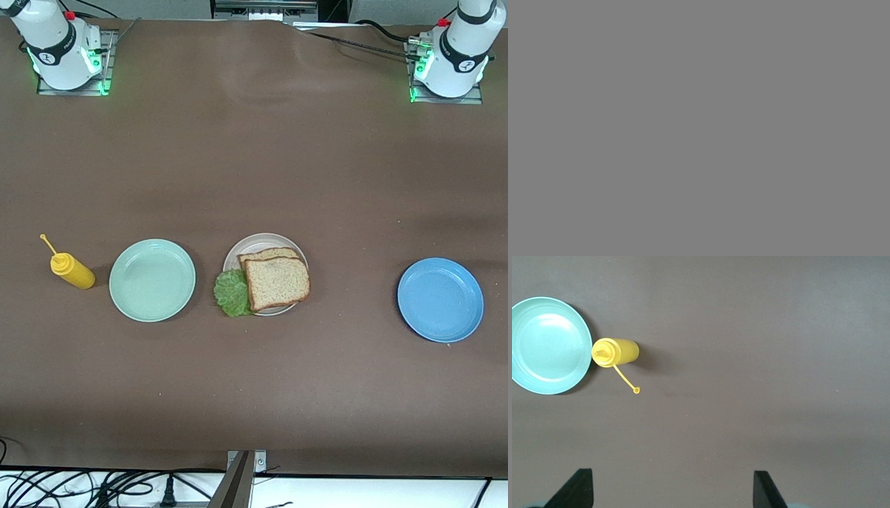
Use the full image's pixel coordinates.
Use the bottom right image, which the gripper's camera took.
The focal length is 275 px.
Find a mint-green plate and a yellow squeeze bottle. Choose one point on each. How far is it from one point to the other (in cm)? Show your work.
Mint-green plate: pixel (544, 344), depth: about 57.5 cm
Yellow squeeze bottle: pixel (617, 352), depth: about 43.7 cm
Gap in the image plane: about 19.6 cm
Depth gap = 57.5 - 43.7 = 13.8 cm
Straight-line distance = sqrt(gap in the image plane^2 + depth gap^2) = sqrt(19.6^2 + 13.8^2) = 24.0 cm
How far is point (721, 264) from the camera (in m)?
0.548
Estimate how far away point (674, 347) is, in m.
0.572
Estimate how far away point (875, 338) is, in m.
0.558
